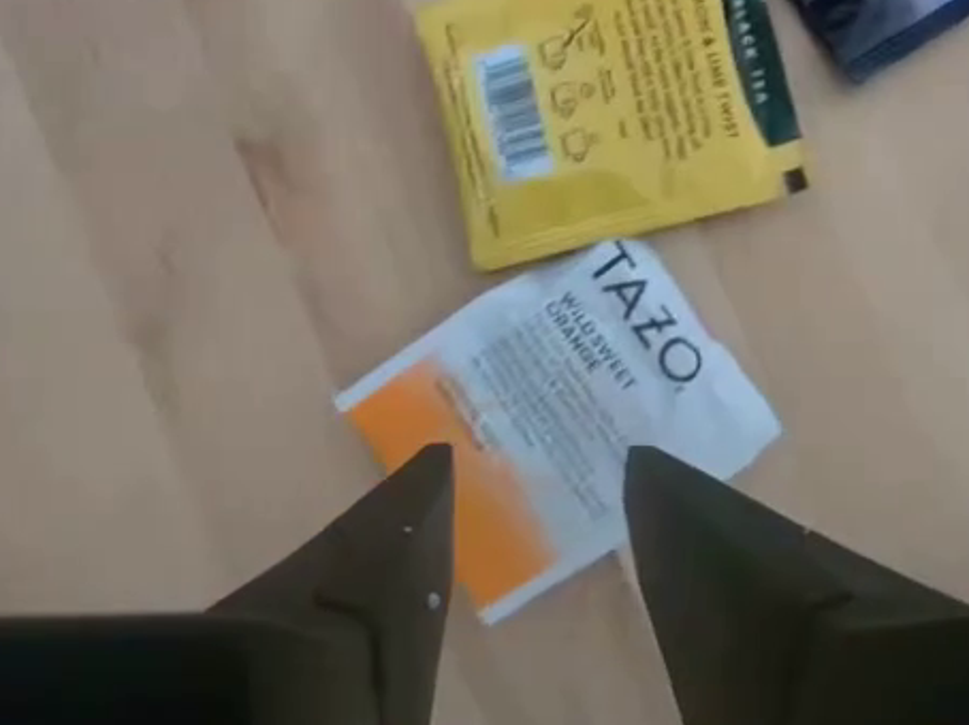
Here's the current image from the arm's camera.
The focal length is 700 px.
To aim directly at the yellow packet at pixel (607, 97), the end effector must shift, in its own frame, up.
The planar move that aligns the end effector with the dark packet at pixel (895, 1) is 7.7 cm right and 7.5 cm up.
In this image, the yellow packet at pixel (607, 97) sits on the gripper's right.
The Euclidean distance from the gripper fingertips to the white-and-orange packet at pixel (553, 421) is 5.2 cm.
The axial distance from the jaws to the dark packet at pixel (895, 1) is 6.8 cm.
